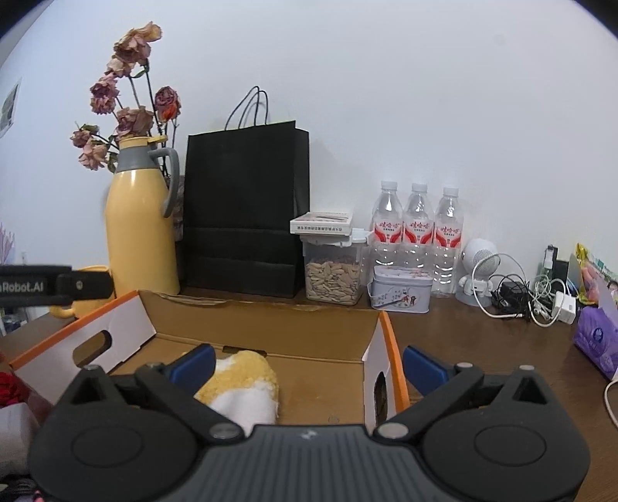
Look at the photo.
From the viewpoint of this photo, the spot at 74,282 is 111 mm away.
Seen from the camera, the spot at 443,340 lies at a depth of 383 mm.
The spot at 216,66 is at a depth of 545 mm.
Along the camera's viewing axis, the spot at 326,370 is 315 mm out.
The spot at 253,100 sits 557 mm from the camera.
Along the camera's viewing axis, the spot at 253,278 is 545 mm out.
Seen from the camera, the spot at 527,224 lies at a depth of 498 mm.
